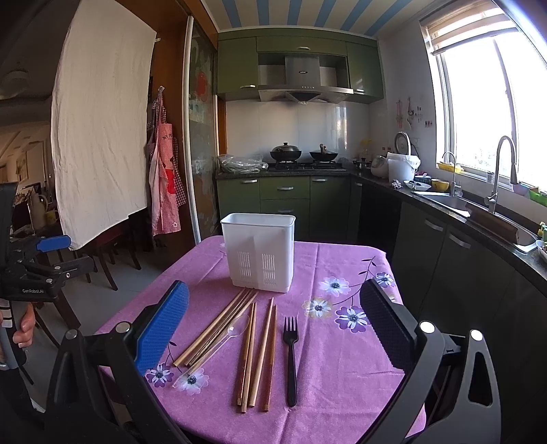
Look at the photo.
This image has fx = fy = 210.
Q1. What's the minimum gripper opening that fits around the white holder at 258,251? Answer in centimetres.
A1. Approx. 14.2 centimetres.

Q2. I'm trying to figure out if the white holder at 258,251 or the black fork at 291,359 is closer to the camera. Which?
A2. The black fork.

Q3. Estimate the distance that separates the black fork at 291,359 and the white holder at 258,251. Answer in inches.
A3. Approx. 8.4 inches.

